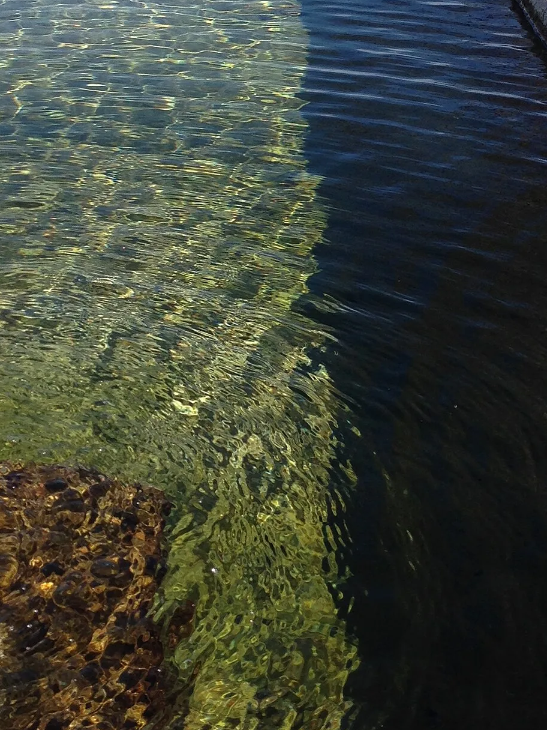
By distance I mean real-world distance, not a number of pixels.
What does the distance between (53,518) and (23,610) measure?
271 mm

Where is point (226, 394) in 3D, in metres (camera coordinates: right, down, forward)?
(-0.11, 0.07, 3.28)

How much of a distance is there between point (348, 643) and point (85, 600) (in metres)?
0.47

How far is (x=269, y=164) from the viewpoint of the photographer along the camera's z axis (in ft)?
14.6

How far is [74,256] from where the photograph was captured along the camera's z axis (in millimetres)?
3826

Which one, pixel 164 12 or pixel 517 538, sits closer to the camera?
pixel 517 538

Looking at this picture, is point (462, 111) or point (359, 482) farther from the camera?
point (462, 111)

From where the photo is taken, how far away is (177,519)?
112 inches

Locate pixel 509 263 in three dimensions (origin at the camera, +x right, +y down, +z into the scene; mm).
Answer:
(632, -274, 3809)

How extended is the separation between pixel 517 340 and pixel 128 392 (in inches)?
37.2

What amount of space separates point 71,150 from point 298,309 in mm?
1225

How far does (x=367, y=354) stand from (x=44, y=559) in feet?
3.62

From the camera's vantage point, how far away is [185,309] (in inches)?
142

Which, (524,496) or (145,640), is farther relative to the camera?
(524,496)

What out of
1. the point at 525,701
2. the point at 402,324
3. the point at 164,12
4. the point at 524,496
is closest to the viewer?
the point at 525,701

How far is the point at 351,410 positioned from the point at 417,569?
59 centimetres

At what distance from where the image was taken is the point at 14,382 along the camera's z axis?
3.28 m

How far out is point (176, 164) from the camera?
174 inches

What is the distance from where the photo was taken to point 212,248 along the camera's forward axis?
154 inches

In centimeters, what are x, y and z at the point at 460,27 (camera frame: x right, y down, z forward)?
(76, -137, 569)

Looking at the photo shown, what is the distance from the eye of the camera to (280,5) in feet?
19.5

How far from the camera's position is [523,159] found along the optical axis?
4.45 meters

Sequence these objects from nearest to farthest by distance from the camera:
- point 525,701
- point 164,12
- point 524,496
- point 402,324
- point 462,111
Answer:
point 525,701, point 524,496, point 402,324, point 462,111, point 164,12
